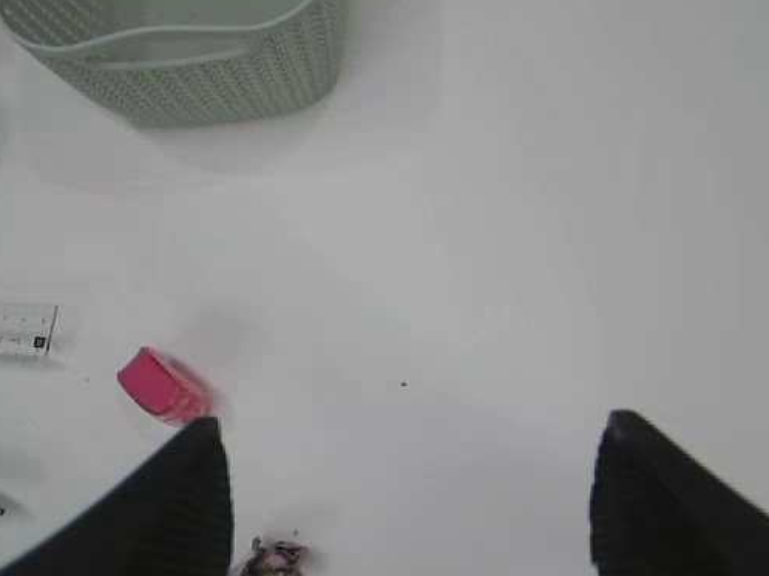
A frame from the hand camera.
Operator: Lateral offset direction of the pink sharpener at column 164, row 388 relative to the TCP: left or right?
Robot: left
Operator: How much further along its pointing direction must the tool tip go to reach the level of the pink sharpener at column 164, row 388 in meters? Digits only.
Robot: 0.182
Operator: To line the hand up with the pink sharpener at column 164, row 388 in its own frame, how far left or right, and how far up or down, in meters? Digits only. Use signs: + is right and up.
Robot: -0.101, -0.106
